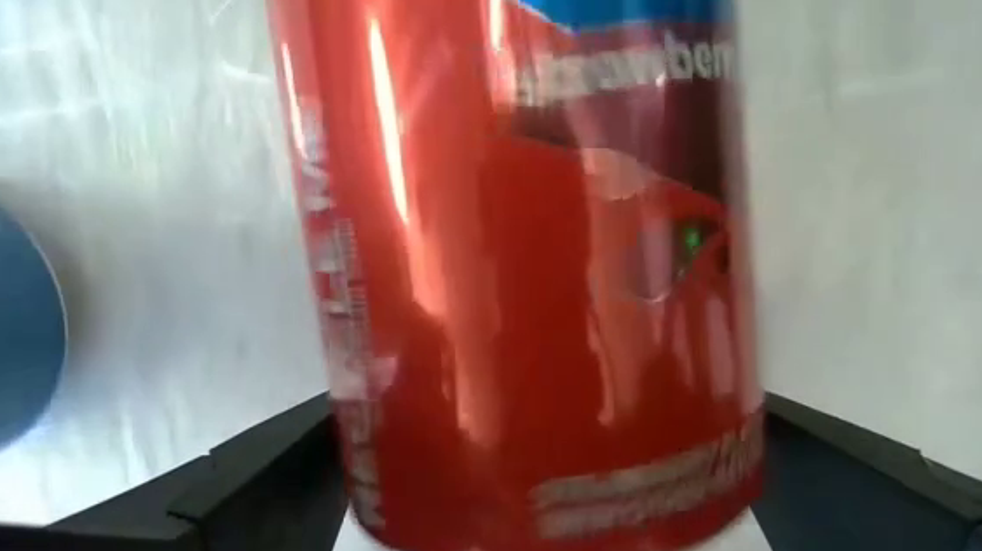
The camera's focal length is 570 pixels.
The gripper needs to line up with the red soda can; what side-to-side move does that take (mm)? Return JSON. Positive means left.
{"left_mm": 8}
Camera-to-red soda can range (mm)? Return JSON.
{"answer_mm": 62}
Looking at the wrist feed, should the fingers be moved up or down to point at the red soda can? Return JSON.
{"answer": "up"}
